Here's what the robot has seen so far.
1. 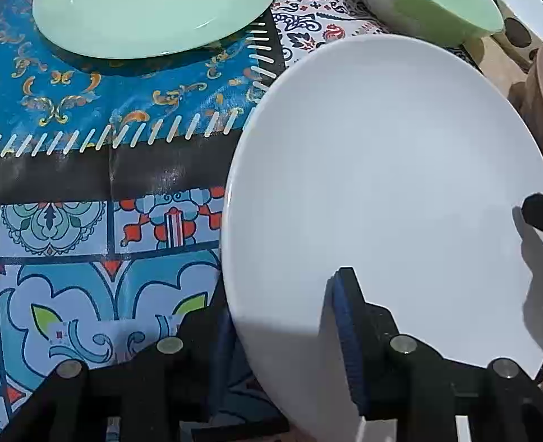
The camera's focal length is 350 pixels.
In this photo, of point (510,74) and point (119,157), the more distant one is point (510,74).
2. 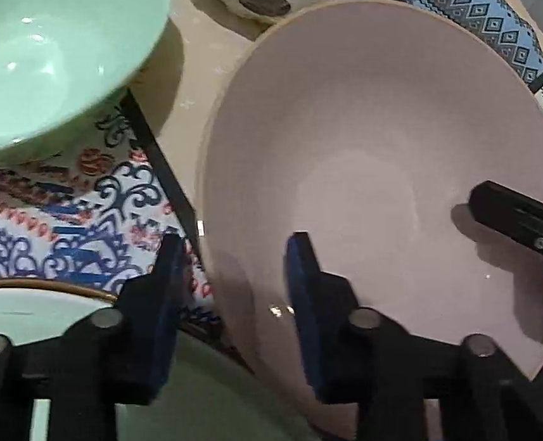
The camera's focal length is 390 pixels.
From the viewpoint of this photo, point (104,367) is 7 cm away.
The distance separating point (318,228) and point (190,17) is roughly 12 cm.
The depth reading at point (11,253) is 12 cm.
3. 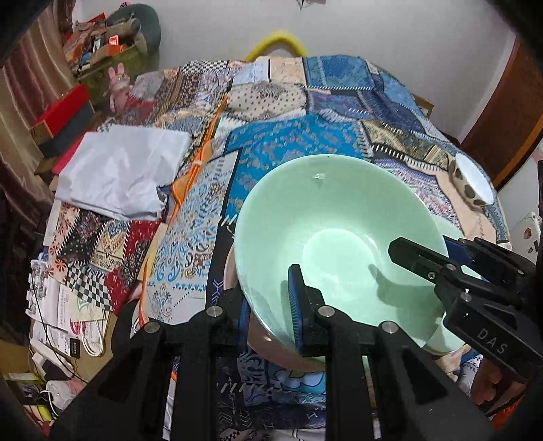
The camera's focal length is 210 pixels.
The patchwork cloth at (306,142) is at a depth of 33 cm.
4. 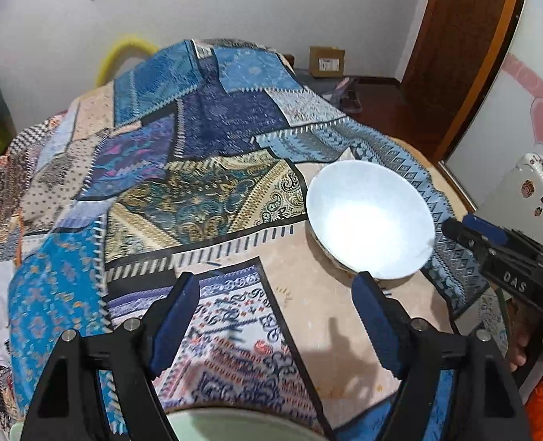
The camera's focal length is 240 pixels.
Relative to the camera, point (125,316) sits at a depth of 19 cm.
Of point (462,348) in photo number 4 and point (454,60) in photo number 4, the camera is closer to point (462,348) in photo number 4.
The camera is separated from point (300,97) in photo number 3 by 51 cm.
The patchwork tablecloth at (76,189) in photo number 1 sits 15 cm from the camera.
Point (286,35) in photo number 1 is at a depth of 19 cm.
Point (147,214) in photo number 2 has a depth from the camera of 14 cm.
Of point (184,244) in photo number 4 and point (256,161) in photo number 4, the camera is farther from point (256,161) in photo number 4.
